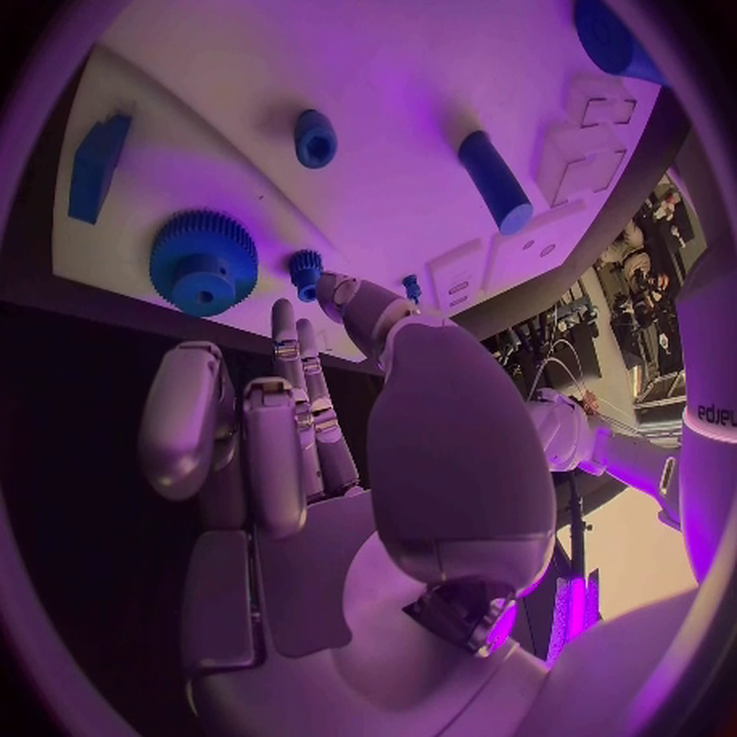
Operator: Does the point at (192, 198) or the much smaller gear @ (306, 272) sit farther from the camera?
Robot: The much smaller gear @ (306, 272)
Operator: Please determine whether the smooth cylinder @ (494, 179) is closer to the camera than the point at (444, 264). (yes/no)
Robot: Yes
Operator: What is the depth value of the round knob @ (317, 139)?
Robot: About 54mm
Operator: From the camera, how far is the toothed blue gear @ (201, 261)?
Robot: About 82mm
